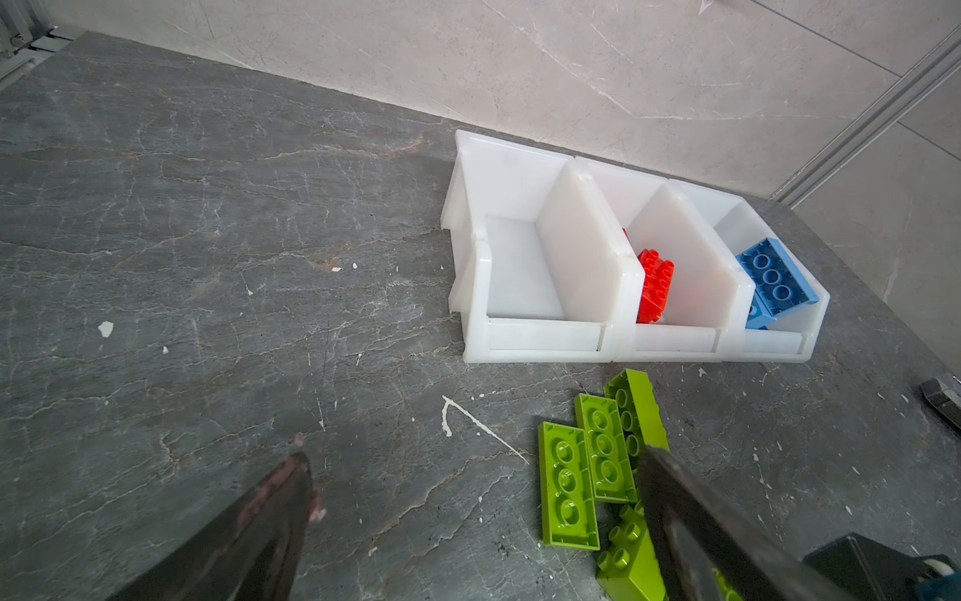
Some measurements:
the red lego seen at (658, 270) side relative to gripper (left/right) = right
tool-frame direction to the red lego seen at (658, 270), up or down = down
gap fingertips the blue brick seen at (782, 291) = 36.3 cm
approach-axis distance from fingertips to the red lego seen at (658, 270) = 22.7 cm
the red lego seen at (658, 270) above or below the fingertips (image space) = above
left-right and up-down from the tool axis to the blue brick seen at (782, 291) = right 28.7 cm, down 5.9 cm
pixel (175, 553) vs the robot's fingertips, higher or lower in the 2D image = lower
